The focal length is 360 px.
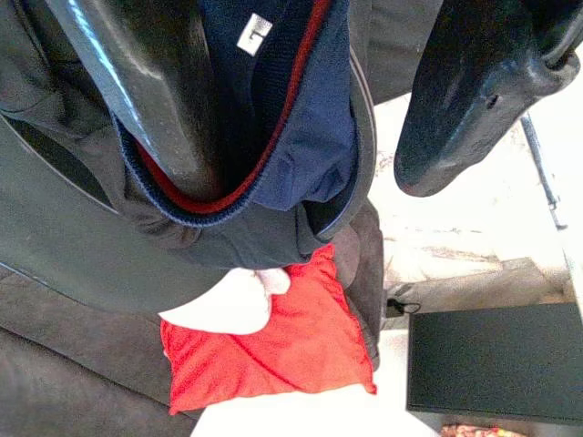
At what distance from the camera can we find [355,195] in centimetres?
28.8

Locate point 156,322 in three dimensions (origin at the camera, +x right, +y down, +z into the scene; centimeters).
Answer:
(-35.0, 26.4, 95.0)

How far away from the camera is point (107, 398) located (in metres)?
0.892

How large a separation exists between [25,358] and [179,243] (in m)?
0.694

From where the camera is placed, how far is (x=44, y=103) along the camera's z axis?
0.204 m

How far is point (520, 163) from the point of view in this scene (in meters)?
0.925

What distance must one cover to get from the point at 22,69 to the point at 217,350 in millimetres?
808

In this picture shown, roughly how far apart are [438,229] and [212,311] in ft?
2.737

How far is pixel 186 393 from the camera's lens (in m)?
0.916

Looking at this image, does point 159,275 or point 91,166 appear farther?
point 159,275

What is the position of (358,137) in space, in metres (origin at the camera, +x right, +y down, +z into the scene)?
(0.046, -0.057, 0.246)

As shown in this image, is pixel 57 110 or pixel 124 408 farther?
pixel 124 408

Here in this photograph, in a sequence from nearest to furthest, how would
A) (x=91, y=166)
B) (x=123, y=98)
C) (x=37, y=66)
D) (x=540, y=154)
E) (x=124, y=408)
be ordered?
(x=123, y=98)
(x=37, y=66)
(x=91, y=166)
(x=540, y=154)
(x=124, y=408)

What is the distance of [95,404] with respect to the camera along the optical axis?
867 mm

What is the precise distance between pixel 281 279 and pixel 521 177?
0.731 m

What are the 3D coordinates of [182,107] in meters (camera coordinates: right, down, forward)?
(-0.018, -0.020, 0.062)

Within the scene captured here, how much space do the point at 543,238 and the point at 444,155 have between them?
4.185 feet

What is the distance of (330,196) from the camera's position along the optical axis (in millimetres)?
288

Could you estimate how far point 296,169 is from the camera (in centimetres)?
23.9

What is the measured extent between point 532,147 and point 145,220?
0.738 meters

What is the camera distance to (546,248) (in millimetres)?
1141

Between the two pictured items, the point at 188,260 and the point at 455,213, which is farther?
the point at 455,213

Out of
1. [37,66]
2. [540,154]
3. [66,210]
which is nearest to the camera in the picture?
[37,66]
